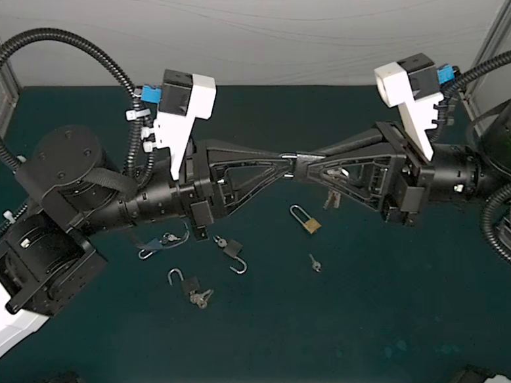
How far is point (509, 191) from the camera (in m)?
0.410
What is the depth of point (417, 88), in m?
0.417
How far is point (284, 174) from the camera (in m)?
0.463
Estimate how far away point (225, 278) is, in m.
0.915
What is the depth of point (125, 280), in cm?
91.9
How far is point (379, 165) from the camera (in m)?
0.442
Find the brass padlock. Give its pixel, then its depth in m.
(311, 225), 0.980 m
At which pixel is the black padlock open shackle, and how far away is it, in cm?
(234, 247), 95.0 cm
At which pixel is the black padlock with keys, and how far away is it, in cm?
(201, 297), 88.5 cm
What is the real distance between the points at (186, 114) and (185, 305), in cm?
57.9
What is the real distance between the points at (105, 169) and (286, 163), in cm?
17.2
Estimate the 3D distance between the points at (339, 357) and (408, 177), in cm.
54.6
